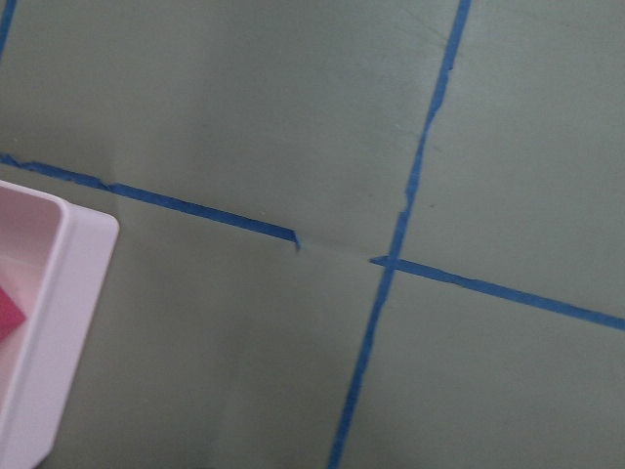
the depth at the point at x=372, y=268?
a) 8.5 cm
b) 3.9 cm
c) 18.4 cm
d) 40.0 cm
d
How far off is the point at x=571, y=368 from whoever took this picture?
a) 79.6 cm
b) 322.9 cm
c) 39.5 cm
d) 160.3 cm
c
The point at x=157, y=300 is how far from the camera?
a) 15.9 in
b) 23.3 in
a
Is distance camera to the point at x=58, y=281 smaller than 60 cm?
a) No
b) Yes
b
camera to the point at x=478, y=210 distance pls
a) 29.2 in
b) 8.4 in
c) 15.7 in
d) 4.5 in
c
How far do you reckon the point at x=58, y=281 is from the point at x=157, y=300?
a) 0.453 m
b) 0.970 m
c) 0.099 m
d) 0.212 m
c
